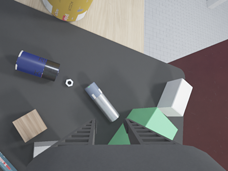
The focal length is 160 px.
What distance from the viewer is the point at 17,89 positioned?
0.196 metres

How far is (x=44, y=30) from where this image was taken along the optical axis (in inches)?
8.92

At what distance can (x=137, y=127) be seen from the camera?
0.133 metres

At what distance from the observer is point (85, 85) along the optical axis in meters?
0.242

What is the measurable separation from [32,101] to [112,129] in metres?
0.127

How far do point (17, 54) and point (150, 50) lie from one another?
3.841 ft

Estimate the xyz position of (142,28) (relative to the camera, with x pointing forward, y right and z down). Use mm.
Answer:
(324, 58, -116)

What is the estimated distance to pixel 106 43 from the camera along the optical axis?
10.76 inches

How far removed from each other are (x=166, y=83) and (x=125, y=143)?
165 millimetres

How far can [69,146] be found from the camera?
66 millimetres

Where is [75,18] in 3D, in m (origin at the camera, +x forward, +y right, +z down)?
(0.242, -0.060, -0.104)

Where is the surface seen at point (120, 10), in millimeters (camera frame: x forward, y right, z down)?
(305, 12, -144)

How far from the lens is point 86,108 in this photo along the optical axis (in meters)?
0.236

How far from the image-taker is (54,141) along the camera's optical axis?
198mm

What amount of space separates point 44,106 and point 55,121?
2.5 cm

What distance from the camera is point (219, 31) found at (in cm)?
179.6
